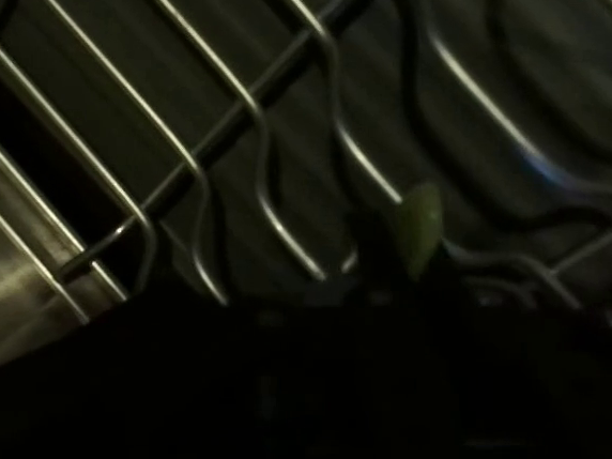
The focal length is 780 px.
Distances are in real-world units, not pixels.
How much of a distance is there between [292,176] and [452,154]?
51mm

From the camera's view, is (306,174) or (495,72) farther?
(306,174)

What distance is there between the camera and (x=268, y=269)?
0.266m

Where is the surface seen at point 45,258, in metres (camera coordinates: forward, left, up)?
(0.255, 0.087, -0.010)

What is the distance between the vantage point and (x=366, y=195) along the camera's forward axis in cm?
24.1

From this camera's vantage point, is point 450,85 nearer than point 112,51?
Yes

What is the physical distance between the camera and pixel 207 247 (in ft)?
0.882

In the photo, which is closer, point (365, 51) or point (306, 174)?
point (365, 51)

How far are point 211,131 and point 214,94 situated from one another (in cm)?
1.1

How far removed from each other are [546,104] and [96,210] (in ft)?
0.497

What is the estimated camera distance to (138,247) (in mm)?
273

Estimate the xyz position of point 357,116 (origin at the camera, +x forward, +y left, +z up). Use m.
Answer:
(0.232, -0.015, 0.034)

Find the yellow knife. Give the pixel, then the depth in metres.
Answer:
[419,226], 0.161 metres

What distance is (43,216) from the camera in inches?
10.36

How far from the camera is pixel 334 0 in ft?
0.703

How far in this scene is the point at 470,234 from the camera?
23.4cm

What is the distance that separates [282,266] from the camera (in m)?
0.263
